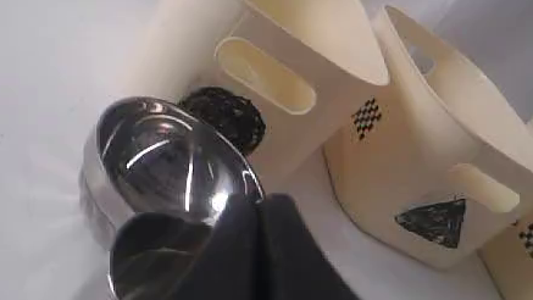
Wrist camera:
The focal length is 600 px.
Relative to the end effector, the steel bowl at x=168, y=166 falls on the left.
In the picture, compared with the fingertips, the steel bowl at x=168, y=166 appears higher.
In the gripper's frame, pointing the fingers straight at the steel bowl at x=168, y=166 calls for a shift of 2.1 in to the left and 4.4 in down.
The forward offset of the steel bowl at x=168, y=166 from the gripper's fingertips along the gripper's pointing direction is 9.1 in.
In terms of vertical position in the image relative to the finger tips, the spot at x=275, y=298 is further down.
